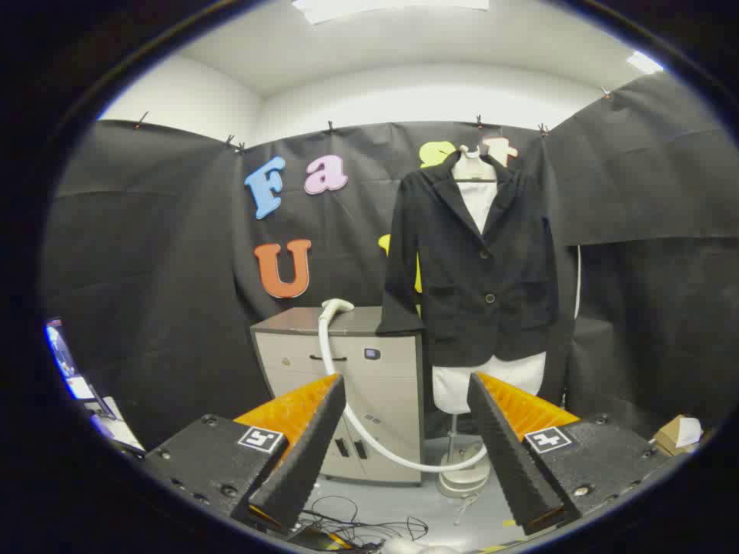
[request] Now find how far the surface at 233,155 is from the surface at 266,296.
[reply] I get 87.1 cm.
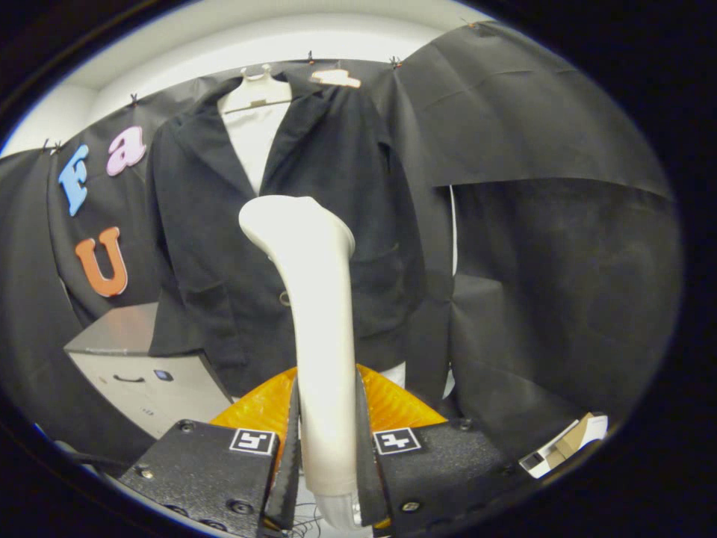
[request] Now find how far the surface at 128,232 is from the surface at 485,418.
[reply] I get 178.2 cm.
